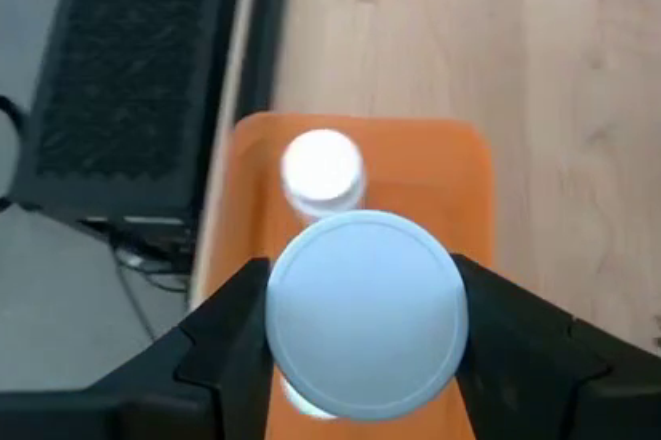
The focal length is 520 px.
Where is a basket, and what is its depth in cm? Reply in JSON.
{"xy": [468, 168], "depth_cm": 26.8}
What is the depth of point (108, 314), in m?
1.12
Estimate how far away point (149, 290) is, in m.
1.11
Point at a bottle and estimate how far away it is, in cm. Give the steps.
Position in the image: (364, 312)
Edge pixels: (367, 210), (367, 420)
Span in the image = 420 - 210 = 210 px
Real span ≈ 3.5 cm
Depth = focal length * real span / span in the image = 520 * 3.5 / 210 = 8.7 cm
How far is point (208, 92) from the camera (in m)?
0.66
